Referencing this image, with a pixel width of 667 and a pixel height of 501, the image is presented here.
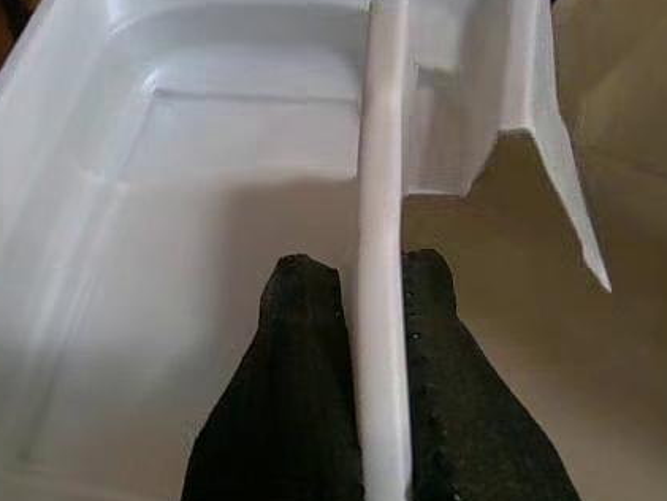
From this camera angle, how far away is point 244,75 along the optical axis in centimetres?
19.3

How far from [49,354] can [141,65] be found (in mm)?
89

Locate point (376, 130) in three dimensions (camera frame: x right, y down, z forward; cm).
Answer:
(0.6, -1.6, 8.6)

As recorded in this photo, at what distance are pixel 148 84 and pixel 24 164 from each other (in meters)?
0.048

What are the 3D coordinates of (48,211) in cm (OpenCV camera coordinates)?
(-7.8, -1.1, 17.1)

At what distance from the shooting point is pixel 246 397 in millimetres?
64

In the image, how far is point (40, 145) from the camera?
170 mm

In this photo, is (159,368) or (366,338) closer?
(366,338)

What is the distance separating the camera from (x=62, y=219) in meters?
0.173

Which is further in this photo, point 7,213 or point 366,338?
point 7,213

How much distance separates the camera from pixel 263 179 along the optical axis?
184mm

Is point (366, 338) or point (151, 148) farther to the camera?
point (151, 148)

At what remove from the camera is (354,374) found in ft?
0.215

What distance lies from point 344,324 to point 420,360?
0.010 meters

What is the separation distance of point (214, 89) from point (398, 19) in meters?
0.103

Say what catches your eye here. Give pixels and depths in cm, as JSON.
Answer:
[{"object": "white plastic tray", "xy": [198, 179], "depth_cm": 18.6}]

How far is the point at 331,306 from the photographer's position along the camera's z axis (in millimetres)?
72

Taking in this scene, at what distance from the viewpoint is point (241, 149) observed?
190 mm
